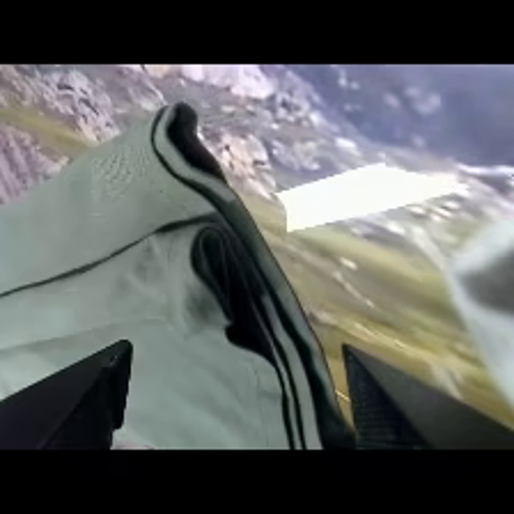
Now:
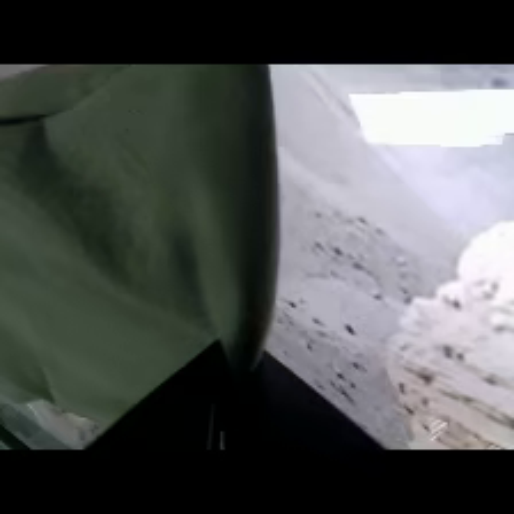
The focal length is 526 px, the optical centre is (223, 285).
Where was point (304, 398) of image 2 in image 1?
on the gripper
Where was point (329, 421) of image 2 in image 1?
on the gripper
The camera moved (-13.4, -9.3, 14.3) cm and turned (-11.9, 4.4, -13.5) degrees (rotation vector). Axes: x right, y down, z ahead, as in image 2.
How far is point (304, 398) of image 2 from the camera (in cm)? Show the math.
Match in image 1: it moves with the camera, so can't triangulate
Depth ≈ 14.6 cm
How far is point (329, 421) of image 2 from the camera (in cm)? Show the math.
Match in image 1: it moves with the camera, so can't triangulate
Depth ≈ 13.2 cm
